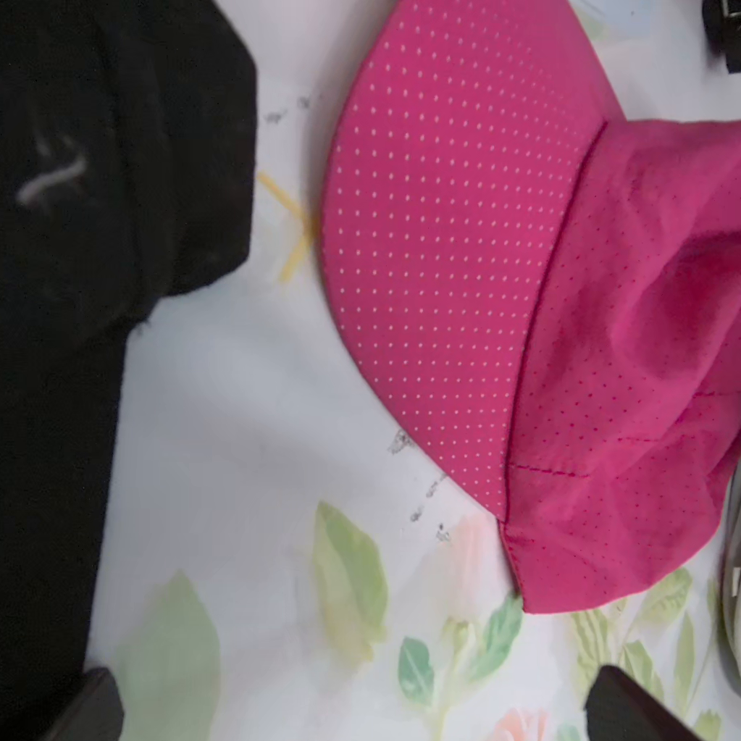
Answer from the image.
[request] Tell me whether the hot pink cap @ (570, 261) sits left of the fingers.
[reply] No.
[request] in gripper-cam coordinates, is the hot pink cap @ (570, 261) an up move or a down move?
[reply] Up.
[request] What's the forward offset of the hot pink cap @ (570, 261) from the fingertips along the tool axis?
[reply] Roughly 0.093 m.
